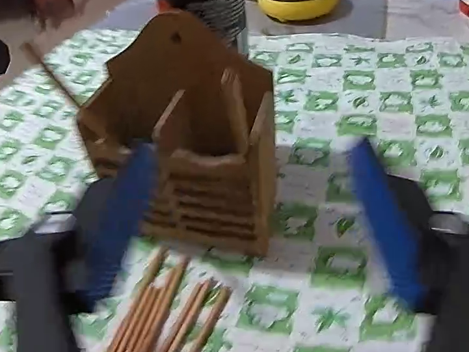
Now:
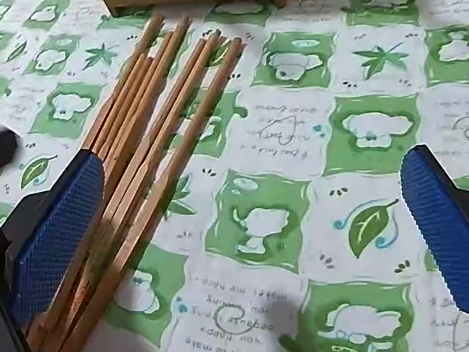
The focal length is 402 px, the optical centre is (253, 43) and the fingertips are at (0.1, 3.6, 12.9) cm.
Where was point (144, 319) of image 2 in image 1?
out of view
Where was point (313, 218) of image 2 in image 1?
out of view
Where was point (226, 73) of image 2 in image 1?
[216, 314]
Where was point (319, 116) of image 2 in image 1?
out of view
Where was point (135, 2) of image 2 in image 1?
[144, 232]
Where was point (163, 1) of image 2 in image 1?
[168, 236]
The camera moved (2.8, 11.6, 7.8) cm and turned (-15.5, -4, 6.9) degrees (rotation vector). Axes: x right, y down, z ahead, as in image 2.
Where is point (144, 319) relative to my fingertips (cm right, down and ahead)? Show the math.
Same point in image 1: out of view, so can't triangulate
Depth by eye ≈ 13.5 cm
Right of the camera ≈ -4.6 cm
Down from the camera ≈ 11.6 cm
Offset = (right, down, depth) − fingertips = (-4.6, 11.6, 13.5) − (0.1, 3.6, 12.9) = (-4.7, 8.0, 0.6) cm
Is that point where the fingertips would close? no
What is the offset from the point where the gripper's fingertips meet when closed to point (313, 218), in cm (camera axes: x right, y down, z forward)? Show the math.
Same point in image 1: out of view, so can't triangulate
Depth by eye ≈ 15.6 cm
Right of the camera ≈ 2.5 cm
Down from the camera ≈ 7.4 cm
Offset = (right, down, depth) − fingertips = (2.5, 7.4, 15.6) − (0.1, 3.6, 12.9) = (2.4, 3.8, 2.7) cm
Is that point where the fingertips would close? no
